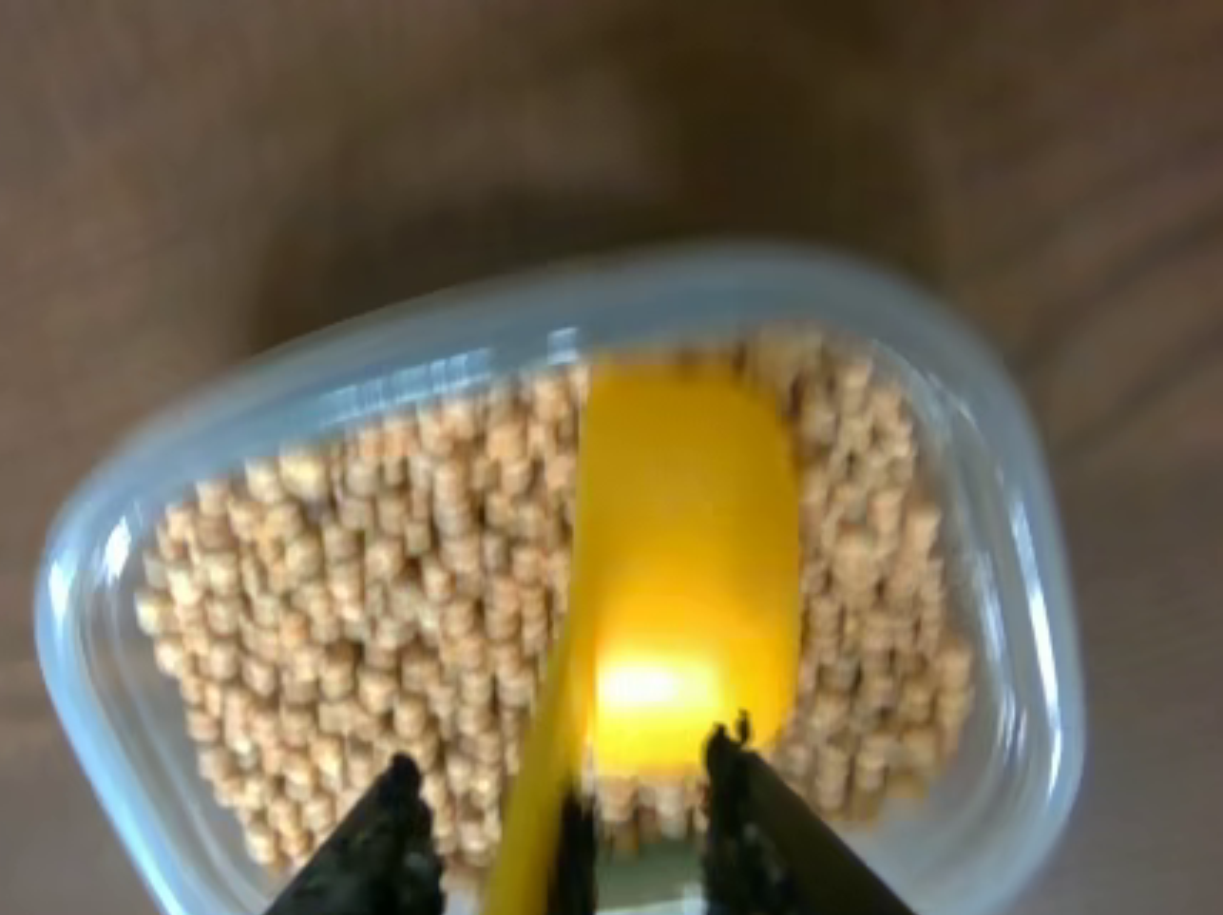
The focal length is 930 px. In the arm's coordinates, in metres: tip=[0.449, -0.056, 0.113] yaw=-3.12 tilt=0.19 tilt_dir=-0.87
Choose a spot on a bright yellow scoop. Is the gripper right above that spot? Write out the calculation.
Bright yellow scoop: at (677, 654)
Where the gripper would land: (607, 514)
Gap right in the picture: about 0.015 m
Gap up in the picture: about 0.005 m (measured parallel to the ground, though from here the point appears below the landing spot)
Picture right, in the arm's axes = (cos(yaw), sin(yaw)) = (cos(-3.12), sin(-3.12)) = (-1.000, -0.022)
Picture up, in the arm's axes = (-sin(yaw), cos(yaw)) = (0.022, -1.000)
Move = gap right * picture right + gap up * picture up = 0.015 * (-1.000, -0.022) + 0.005 * (0.022, -1.000) = (-0.015, -0.005) m
Goal = tip + move = (0.449, -0.056) + (-0.015, -0.005) = (0.434, -0.061) m
Distance to move = sqrt((-0.015)^2 + (-0.005)^2) = 0.016 m
Lined up (within 0.02 m)? 0.016 < 0.02, so yes
